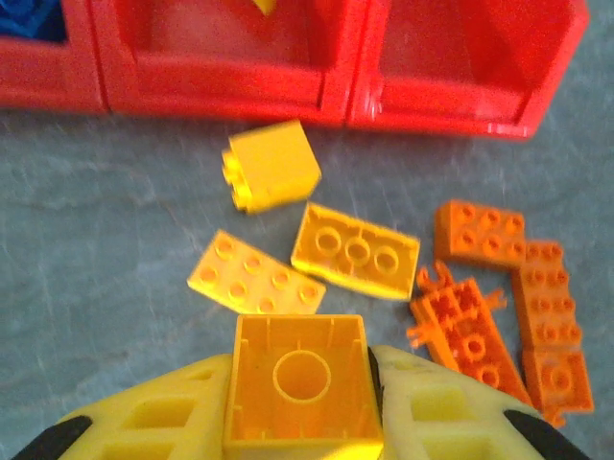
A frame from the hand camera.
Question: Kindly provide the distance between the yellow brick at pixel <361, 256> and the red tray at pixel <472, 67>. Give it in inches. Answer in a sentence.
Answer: The distance from the yellow brick at pixel <361, 256> to the red tray at pixel <472, 67> is 6.9 in.

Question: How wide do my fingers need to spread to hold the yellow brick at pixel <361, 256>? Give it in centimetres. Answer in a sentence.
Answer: The yellow brick at pixel <361, 256> is roughly 3.5 cm across.

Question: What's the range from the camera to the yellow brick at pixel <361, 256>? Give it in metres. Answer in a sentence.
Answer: The yellow brick at pixel <361, 256> sits 0.196 m from the camera.

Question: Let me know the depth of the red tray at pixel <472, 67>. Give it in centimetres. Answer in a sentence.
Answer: Measured from the camera, the red tray at pixel <472, 67> is 26.9 cm away.

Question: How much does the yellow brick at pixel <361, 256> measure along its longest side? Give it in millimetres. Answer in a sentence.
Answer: Measured along its longest side, the yellow brick at pixel <361, 256> is about 64 mm.

